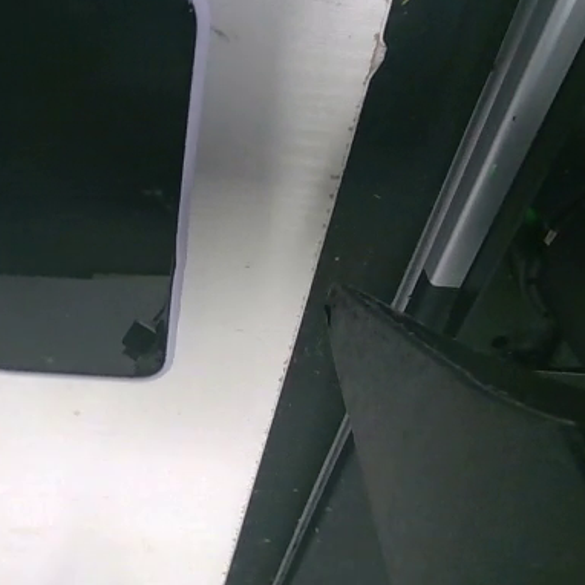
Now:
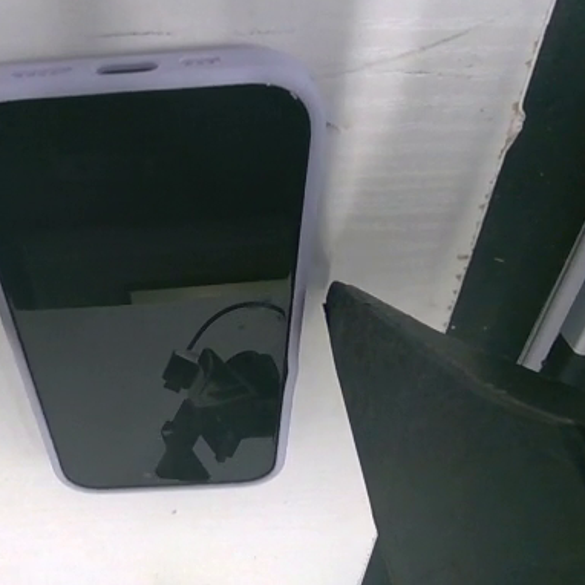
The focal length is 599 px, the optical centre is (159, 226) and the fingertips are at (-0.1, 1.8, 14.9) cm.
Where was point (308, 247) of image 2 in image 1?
[193, 146]
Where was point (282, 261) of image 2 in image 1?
[171, 154]
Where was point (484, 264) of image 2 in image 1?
[355, 187]
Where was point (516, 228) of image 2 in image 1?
[382, 156]
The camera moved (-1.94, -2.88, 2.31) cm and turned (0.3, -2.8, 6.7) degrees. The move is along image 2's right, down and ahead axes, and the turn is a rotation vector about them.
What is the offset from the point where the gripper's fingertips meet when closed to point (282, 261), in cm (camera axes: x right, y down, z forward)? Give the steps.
Same point in image 1: (171, 154)
Lens distortion: small
Without the rotation = (171, 154) rotated by (-0.3, 2.8, -6.7) degrees = (192, 154)
Shift in y = 154 - 261 = -107 px
Pixels from centre = 154 - 226 = -72 px
Depth = (focal length * move down - pixels from centre * move ahead) / shift = (599 * (-2.88) - (-72) * 2.31) / (-107) = (-1725.12 - (-166.32)) / (-107) = -1558.8 / (-107) = 14.6 cm
Right of the camera = (x - centre x) * depth / focal length = (282 - 159) * 14.6 / 599 = 3.0 cm
Down from the camera = (y - centre y) * depth / focal length = (261 - 226) * 14.6 / 599 = 0.9 cm
Offset = (right, down, depth) - fingertips = (3.0, 0.9, 14.6) - (-0.1, 1.8, 14.9) = (3.1, -0.9, -0.3) cm
Between the fingers? maybe
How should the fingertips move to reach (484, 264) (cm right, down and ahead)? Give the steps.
Same point in image 1: (355, 187)
Lens distortion: small
Without the rotation = (355, 187) rotated by (-0.3, 2.8, -6.7) degrees = (382, 165)
Shift in x = 382 - 484 = -102 px
Pixels from centre = 382 - 159 = 223 px
Depth = (focal length * move right - pixels from centre * move ahead) / shift = (599 * (-1.94) - 223 * 2.31) / (-102) = (-1162.06 - 515.13) / (-102) = -1677.19 / (-102) = 16.4 cm
Right of the camera = (x - centre x) * depth / focal length = (484 - 159) * 16.4 / 599 = 8.9 cm
Down from the camera = (y - centre y) * depth / focal length = (264 - 226) * 16.4 / 599 = 1.0 cm
Offset = (right, down, depth) - fingertips = (8.9, 1.0, 16.4) - (-0.1, 1.8, 14.9) = (9.0, -0.8, 1.5) cm
Between the fingers? no
